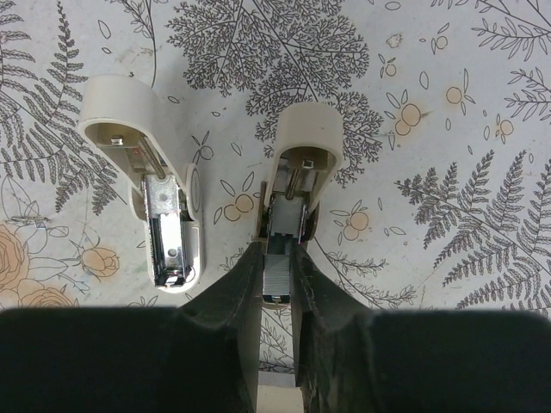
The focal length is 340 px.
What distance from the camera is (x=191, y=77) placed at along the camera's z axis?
0.527 feet

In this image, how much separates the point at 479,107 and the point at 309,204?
0.107 metres

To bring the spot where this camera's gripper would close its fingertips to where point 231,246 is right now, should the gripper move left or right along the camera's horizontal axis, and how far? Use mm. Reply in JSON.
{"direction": "left", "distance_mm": 24}

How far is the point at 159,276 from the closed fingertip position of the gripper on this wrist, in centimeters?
5.9

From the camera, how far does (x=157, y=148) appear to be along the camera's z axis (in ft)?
0.358

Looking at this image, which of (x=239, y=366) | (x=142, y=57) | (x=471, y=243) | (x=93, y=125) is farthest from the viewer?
(x=471, y=243)

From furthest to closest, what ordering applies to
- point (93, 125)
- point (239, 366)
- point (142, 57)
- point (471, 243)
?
point (471, 243) > point (142, 57) > point (93, 125) > point (239, 366)

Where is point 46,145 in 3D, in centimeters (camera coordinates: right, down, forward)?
(-11.3, -3.1, 16.2)

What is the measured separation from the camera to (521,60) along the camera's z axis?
169 millimetres

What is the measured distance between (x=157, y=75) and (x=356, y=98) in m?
0.097

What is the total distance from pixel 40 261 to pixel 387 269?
183 mm

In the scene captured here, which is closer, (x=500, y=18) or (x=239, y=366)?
(x=239, y=366)

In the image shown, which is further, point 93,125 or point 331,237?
point 331,237

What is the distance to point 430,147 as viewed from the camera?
173 mm

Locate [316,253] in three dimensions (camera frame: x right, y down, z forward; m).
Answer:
(0.020, 0.023, 0.179)

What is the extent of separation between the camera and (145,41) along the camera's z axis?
0.157m

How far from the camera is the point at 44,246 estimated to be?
0.170 m

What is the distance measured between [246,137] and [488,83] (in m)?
0.126

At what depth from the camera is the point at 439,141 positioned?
173 mm

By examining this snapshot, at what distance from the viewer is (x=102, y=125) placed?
0.319 feet

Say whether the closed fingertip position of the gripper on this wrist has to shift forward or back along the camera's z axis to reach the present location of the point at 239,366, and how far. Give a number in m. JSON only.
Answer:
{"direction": "back", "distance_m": 0.088}

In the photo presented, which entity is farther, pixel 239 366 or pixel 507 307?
pixel 507 307

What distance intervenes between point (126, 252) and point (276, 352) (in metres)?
0.098

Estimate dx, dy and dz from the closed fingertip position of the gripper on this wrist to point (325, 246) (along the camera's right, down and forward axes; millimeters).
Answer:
(26, 1, 30)

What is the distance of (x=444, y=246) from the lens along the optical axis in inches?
7.21

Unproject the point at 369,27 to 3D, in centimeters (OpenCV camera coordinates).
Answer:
(4.4, -8.8, 16.2)

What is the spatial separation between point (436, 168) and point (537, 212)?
65 mm
